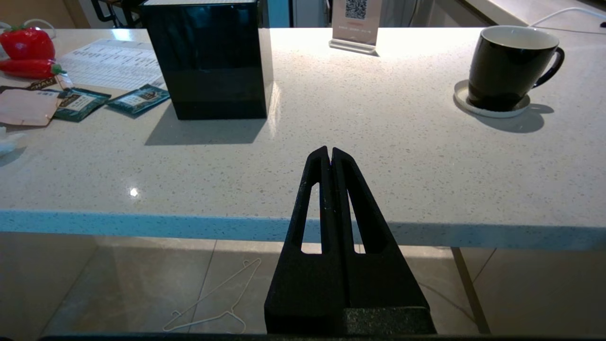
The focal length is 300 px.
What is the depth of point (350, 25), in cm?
65.0
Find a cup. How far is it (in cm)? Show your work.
Position in the image: (509, 67)
Endpoints: (510, 109), (520, 27)
Span in pixels = √((520 - 510)² + (109 - 27)²) = 83 px
True span ≈ 11.8 cm
Depth = focal length · true span / span in pixels = 300 · 11.8 / 83 = 42.7 cm
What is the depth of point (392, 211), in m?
0.325
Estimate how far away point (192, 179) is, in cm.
37.0
